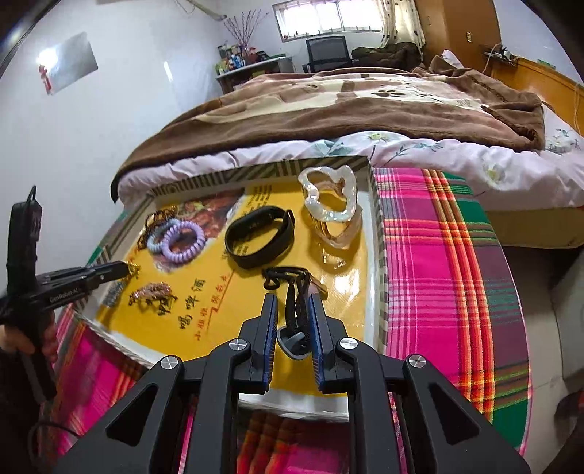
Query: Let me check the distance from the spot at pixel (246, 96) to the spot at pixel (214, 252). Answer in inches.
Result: I get 37.3in.
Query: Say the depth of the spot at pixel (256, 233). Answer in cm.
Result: The camera is 21.5cm from the spot at pixel (256, 233).
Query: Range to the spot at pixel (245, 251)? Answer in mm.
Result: 203mm.
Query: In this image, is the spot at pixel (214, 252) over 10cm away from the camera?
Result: Yes.
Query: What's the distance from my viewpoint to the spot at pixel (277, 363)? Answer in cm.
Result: About 13.2cm from the camera.
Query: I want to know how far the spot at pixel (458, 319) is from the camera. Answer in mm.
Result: Around 118mm.
